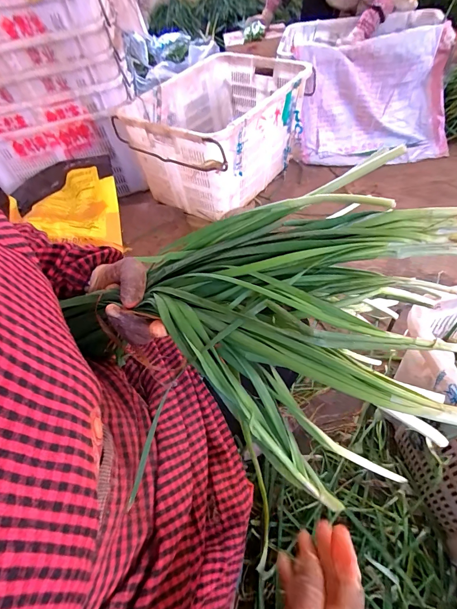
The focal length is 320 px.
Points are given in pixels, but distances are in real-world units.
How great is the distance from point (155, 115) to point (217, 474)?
4.679ft

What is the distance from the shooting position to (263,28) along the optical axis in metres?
2.078

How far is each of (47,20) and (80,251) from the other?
1.187 meters

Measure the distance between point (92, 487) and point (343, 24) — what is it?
2.205 m

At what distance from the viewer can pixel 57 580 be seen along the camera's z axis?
16.9 centimetres

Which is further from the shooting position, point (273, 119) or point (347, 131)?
point (347, 131)

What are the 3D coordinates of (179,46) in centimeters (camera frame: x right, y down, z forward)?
(-25.4, -134.4, 180.4)

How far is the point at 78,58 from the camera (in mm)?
1200

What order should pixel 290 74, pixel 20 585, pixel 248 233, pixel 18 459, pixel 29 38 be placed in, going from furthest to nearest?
pixel 290 74 > pixel 29 38 > pixel 248 233 > pixel 18 459 > pixel 20 585

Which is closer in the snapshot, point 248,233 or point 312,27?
point 248,233

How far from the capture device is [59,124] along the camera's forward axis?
133.0 centimetres

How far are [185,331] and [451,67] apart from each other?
1863 mm

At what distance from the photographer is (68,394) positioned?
22.5 centimetres

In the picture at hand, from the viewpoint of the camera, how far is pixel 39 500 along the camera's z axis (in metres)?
0.176

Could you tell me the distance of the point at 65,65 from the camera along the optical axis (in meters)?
1.203

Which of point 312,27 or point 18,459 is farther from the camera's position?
point 312,27

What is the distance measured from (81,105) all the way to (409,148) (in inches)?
57.13

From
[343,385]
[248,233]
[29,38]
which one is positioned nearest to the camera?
[343,385]

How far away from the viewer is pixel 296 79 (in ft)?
4.335

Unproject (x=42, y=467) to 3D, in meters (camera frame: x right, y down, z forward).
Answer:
(-0.111, 0.098, 0.187)

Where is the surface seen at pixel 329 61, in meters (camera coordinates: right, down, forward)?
(0.421, -1.001, 1.417)

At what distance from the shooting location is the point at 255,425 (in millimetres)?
285

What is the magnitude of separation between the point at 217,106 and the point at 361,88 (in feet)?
2.172
